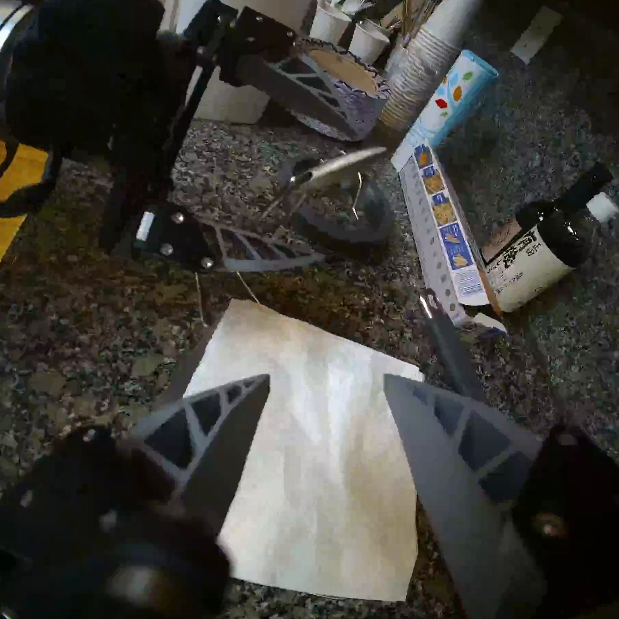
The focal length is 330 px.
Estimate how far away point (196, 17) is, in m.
0.150
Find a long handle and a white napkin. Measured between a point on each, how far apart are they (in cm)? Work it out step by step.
Long handle: at (453, 356), depth ≈ 28.7 cm
White napkin: at (320, 519), depth ≈ 19.1 cm
Gap in the image plane ≈ 14.1 cm
Depth gap = 28.7 - 19.1 = 9.6 cm
Distance = √(gap in the image plane² + depth gap²) = √(14.1² + 9.6²) = 17.1 cm
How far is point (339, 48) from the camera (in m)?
0.551
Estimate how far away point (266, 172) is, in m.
0.424
